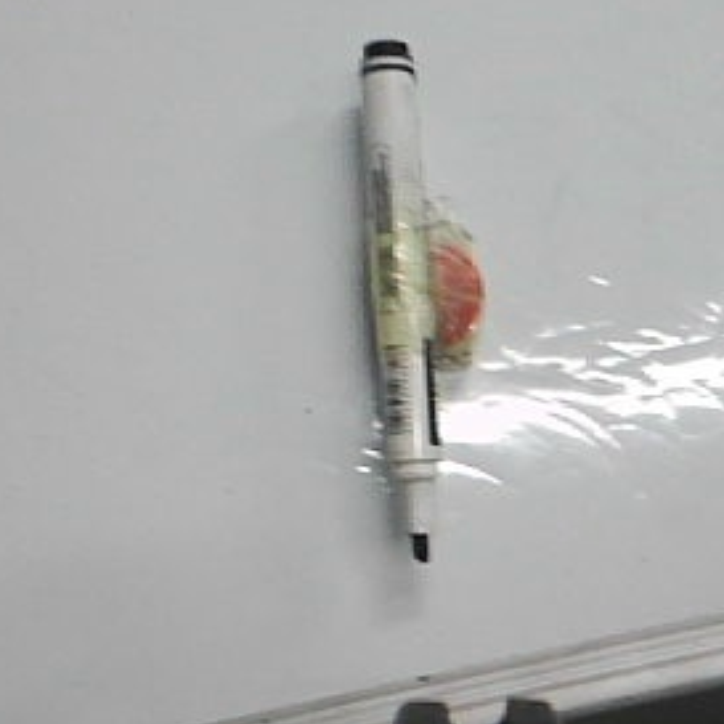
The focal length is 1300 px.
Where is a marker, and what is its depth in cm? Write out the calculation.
Location: (399, 253)
Edges: (381, 40), (422, 561)
Apparent size = sqrt((422 - 381)^2 + (561 - 40)^2) = 523 px
Actual size ≈ 13.6 cm
Distance from the camera = focal length * actual size / apparent size = 1300 * 13.6 / 523 = 33.8 cm
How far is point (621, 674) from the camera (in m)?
0.363
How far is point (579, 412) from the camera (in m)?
0.368
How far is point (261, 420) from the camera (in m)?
0.357
